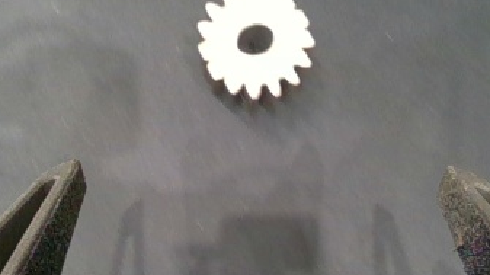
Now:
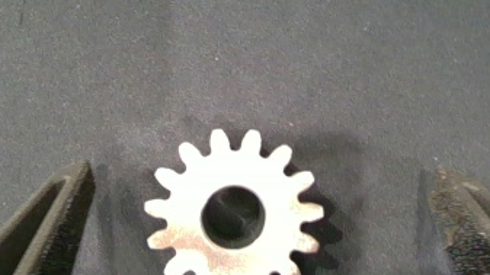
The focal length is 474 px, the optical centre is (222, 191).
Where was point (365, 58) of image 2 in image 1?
out of view
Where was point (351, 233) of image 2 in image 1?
[331, 83]
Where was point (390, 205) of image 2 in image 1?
[358, 66]
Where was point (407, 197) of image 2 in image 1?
[370, 61]
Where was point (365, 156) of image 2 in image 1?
[342, 33]
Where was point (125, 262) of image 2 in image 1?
[175, 95]
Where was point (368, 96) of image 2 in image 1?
out of view
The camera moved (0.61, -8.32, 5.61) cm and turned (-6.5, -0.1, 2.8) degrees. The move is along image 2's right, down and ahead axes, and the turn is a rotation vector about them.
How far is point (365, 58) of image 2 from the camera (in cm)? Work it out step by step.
Same point in image 1: out of view, so can't triangulate
Depth by eye ≈ 13.8 cm
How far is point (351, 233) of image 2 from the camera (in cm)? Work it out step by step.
Same point in image 1: (331, 83)
Lens distortion: small
Without the rotation = (331, 83) rotated by (6.5, 0.1, -2.8) degrees = (329, 19)
Disparity in y = 19 − 233 = -214 px
Pixels from centre = 19 − 191 = -172 px
Depth = (focal length × move down − pixels from centre × move ahead) ÷ disparity = (474 × (-8.32) − (-172) × 5.61) ÷ (-214) = (-3943.68 − (-964.92)) ÷ (-214) = -2978.76 ÷ (-214) = 13.9 cm
